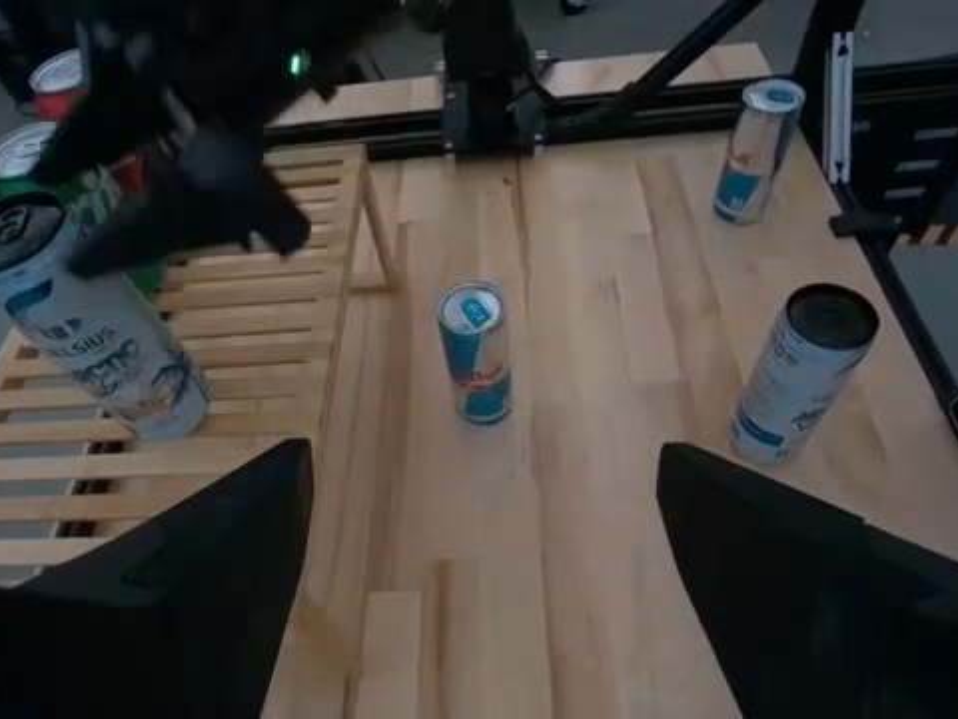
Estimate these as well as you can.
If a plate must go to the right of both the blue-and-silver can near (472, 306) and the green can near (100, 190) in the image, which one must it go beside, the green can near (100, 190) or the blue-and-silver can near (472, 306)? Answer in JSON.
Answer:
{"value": "the blue-and-silver can"}
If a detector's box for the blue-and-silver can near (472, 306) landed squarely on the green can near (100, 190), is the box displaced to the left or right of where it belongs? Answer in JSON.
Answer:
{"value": "left"}
